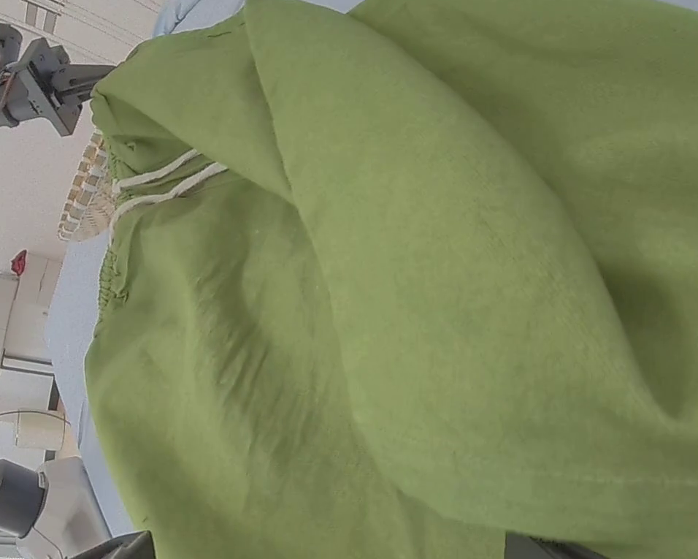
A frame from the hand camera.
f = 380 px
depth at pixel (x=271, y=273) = 6.9 in
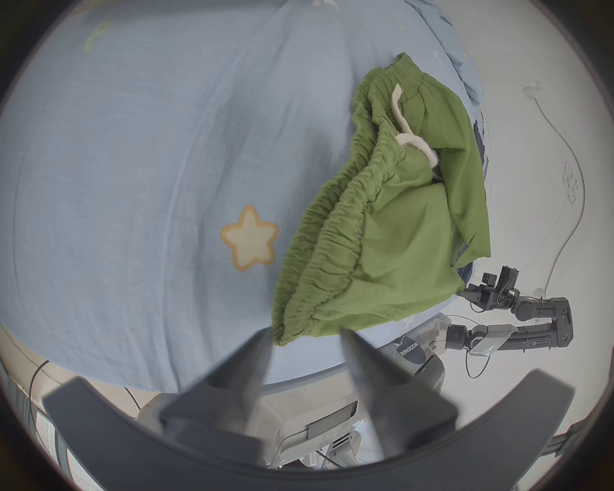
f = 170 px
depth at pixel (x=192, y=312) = 3.4 in
